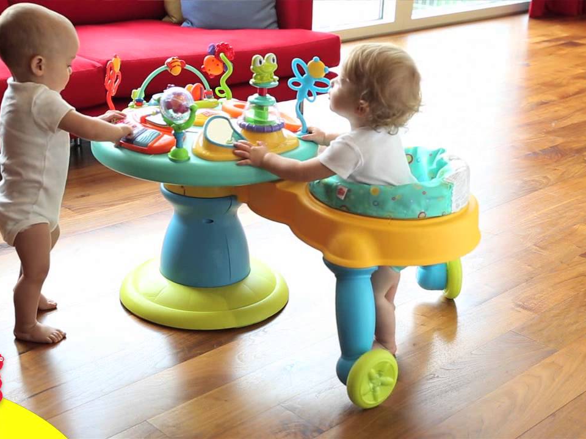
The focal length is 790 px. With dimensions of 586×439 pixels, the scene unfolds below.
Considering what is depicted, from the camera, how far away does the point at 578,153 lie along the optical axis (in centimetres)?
271

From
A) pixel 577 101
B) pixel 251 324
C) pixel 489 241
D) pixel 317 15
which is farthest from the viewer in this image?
pixel 317 15

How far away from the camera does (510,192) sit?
2.35 meters

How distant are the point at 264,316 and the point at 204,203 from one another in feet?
0.87

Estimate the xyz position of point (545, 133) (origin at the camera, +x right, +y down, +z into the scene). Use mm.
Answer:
(922, -316, 2931)

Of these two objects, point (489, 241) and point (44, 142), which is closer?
point (44, 142)

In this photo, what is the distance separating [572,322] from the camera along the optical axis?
5.46 feet

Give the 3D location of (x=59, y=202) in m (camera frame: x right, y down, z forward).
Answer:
(-0.44, -0.03, 1.50)

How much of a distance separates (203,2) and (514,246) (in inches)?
59.9

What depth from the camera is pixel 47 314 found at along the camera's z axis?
1626mm

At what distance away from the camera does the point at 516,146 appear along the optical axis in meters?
2.78

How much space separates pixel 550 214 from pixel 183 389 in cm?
125

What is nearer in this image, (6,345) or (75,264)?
(6,345)

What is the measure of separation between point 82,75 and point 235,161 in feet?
3.37

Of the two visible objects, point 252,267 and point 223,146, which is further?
point 252,267

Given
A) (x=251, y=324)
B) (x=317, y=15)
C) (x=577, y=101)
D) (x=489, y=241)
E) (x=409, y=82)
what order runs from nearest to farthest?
1. (x=409, y=82)
2. (x=251, y=324)
3. (x=489, y=241)
4. (x=577, y=101)
5. (x=317, y=15)

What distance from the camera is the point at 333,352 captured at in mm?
1544

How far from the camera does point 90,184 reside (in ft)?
7.59

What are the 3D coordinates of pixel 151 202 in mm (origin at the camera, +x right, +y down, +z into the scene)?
(-394, -49, 2205)

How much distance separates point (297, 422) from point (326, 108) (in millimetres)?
2019

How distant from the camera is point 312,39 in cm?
278

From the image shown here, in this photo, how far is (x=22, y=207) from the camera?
1.43 meters

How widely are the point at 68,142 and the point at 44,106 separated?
128mm
